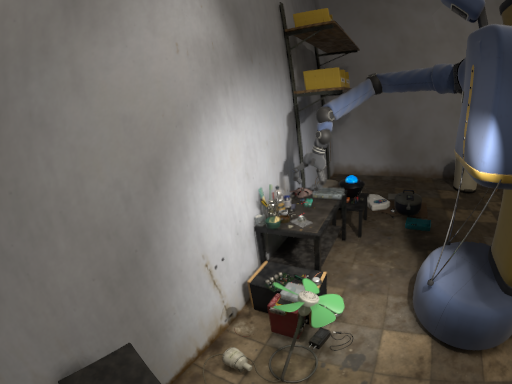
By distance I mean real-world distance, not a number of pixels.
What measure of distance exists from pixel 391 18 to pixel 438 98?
3.063 ft

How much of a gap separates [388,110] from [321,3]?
4.500 ft

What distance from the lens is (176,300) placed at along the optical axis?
774 mm

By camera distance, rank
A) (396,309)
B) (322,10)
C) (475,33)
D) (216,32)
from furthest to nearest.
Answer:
(322,10) > (396,309) > (216,32) > (475,33)

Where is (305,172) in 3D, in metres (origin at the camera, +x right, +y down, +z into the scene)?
(0.360, -0.142, 1.867)

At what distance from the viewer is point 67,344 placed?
45.0 centimetres

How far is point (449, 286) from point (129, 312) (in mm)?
1075

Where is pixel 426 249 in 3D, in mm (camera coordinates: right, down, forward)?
(996, 336, 1272)

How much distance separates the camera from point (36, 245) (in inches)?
16.28

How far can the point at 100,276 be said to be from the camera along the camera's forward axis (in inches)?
21.73

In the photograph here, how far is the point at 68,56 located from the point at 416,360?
1.375 metres

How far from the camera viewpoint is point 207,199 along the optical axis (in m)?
0.882

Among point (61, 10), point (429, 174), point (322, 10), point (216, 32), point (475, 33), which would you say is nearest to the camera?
point (61, 10)

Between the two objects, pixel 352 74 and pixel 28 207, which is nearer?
pixel 28 207

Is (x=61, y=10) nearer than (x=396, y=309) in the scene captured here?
Yes

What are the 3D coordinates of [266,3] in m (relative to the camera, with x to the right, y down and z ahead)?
(0.059, -1.059, 1.198)

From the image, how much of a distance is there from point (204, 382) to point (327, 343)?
0.482 m

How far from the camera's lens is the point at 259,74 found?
1.172 metres

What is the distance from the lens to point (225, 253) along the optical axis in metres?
0.988

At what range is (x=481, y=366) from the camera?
1.713ft

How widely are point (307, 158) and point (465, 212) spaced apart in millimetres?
1443

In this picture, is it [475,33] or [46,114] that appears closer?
[46,114]

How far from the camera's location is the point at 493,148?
0.488 meters
